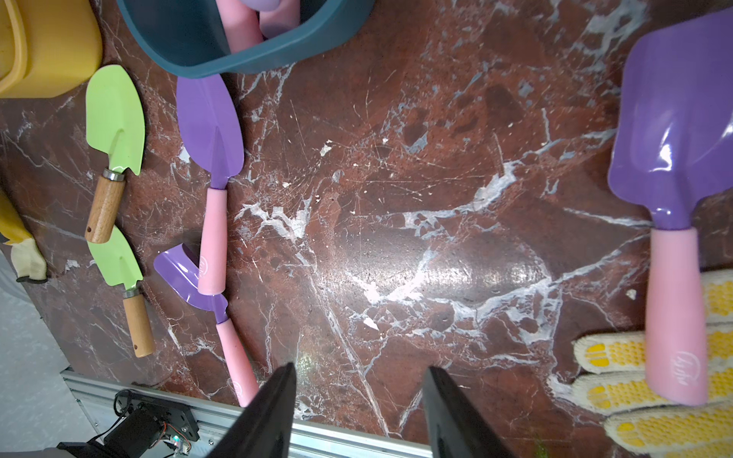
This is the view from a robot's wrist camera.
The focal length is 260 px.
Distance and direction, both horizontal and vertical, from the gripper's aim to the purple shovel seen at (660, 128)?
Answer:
6.4 inches to the right and 2.8 inches up, then it's aligned.
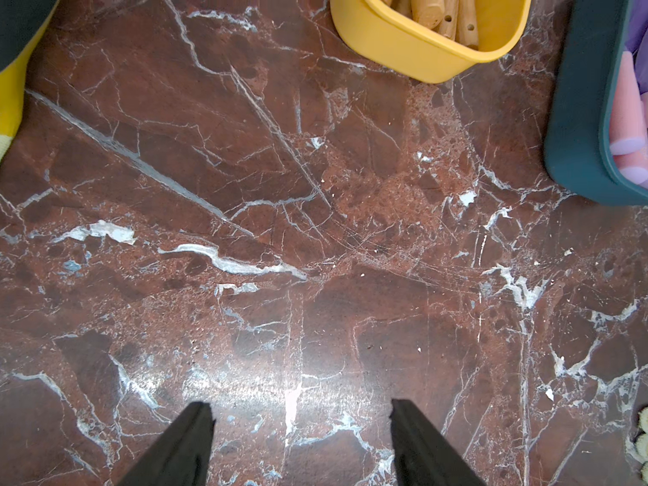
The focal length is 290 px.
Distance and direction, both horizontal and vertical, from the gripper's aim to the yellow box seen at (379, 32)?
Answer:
2.5 inches to the right and 5.2 inches up, then it's aligned.
